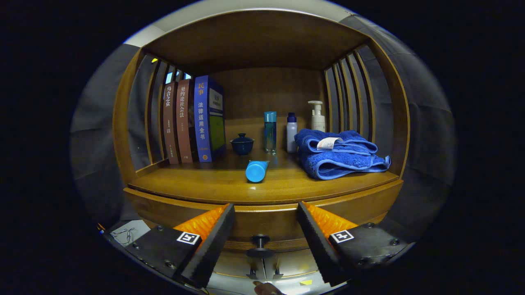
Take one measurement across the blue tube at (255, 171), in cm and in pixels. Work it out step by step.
True span: about 3.2 cm
Opposite edges: (245, 171), (265, 172)
Span in the image = sqrt((265 - 245)^2 + (172 - 171)^2) = 20 px
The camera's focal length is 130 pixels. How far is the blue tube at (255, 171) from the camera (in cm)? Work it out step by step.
Depth = focal length * true span / span in the image = 130 * 3.2 / 20 = 20.8 cm
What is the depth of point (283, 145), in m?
0.505
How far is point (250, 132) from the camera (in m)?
0.493
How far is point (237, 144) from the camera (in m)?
0.379
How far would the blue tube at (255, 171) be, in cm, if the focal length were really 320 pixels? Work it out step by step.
Depth = focal length * true span / span in the image = 320 * 3.2 / 20 = 51.2 cm
